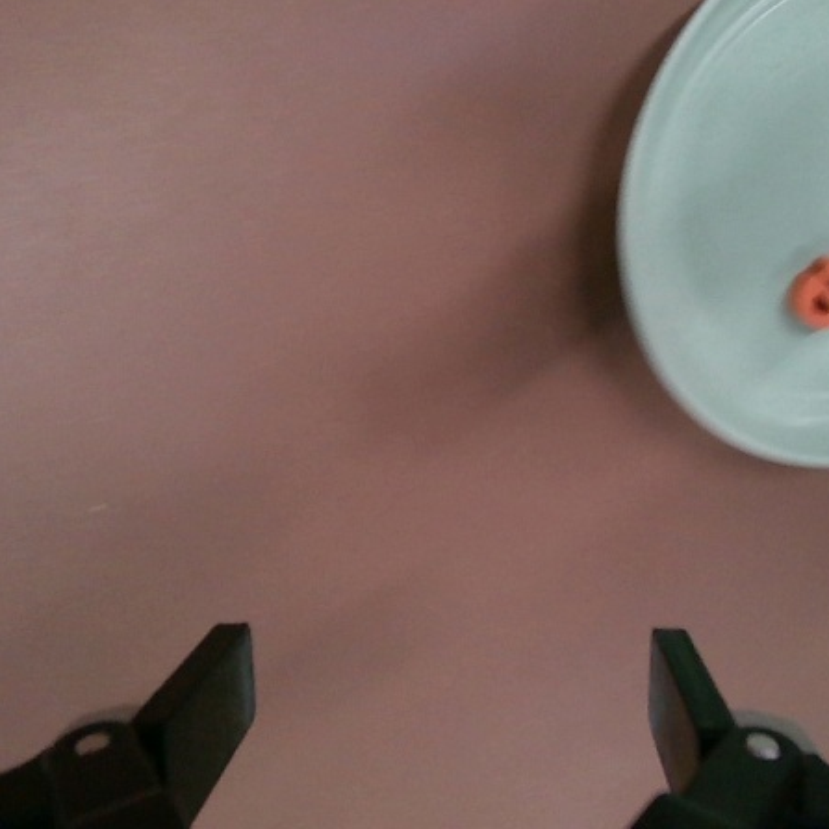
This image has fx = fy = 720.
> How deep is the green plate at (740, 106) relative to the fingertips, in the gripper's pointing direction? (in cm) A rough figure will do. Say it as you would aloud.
Ten centimetres.
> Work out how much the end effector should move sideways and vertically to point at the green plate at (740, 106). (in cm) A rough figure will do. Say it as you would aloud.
Right: nine centimetres, up: fifteen centimetres.
